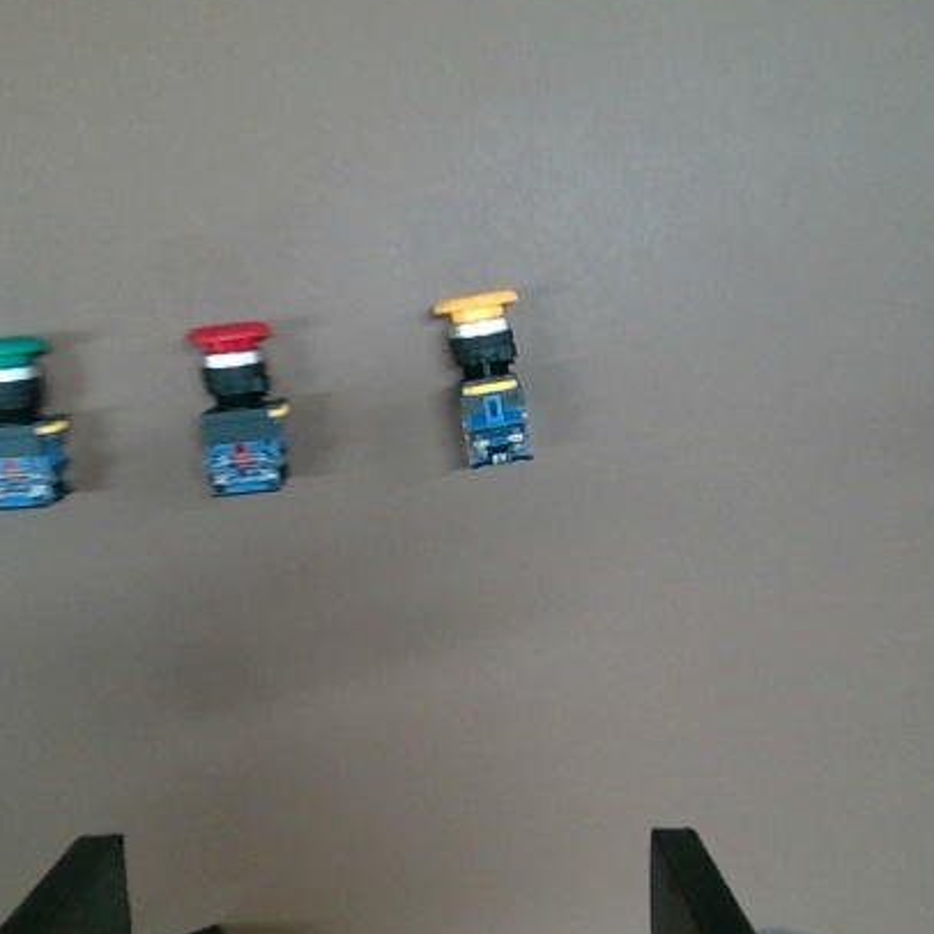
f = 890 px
**Distance and direction, both horizontal and vertical, from the gripper's aim to the yellow cap at (479, 307)? Report lengths in m. Round it. Digits only. Count right and down as positive.**
+0.03, -0.13

**Distance and direction, both horizontal and vertical, from the gripper's aim to the red-capped button? Report lengths in m. Round it. Digits only. Count right and down as positive.**
-0.08, -0.12

**How far is it, along the gripper's heading, from the fingertips to the red-capped button? Report lengths in m. Round it. Digits only.**
0.26

**how far away is the yellow cap at (479, 307) from the camera in this shot
Report lengths in m. Round it. Digits only.**
0.40

